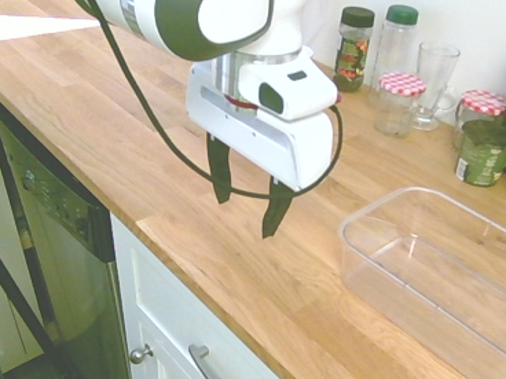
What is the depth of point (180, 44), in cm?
41.4
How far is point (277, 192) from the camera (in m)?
0.580
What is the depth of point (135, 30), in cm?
44.3
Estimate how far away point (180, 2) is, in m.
0.391
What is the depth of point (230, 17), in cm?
41.6
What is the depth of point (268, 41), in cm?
48.8
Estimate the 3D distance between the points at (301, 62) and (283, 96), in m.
0.059
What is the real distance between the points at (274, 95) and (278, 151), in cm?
6.6
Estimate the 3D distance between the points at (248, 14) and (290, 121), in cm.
10.9
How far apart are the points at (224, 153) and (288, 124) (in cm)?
15.0
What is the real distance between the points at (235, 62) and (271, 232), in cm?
20.7
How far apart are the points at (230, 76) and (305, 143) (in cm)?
9.7
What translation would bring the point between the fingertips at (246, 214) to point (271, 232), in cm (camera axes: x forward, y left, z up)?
-3.0, -3.1, -2.1
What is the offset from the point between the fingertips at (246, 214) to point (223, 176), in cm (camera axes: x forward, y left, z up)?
-0.5, 2.8, 4.7
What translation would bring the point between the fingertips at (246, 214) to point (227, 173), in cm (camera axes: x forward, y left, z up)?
-0.2, 2.3, 5.0
